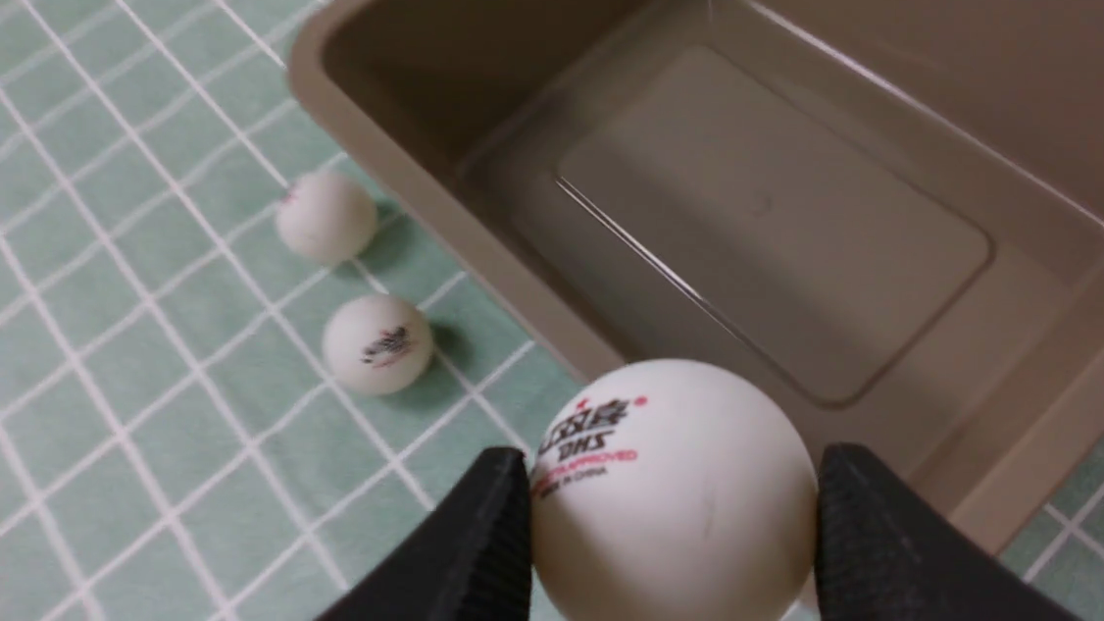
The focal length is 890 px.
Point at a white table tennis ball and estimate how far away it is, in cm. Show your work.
Pixel: (675, 477)
Edge pixels: (530, 490), (816, 490)
Span in the image = 816 - 530 = 286 px
Physical span ~ 3.5 cm
Depth = focal length * physical span / span in the image = 890 * 3.5 / 286 = 10.9 cm
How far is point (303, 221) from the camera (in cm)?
37.2
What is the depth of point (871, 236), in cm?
36.7
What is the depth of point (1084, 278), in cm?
34.4
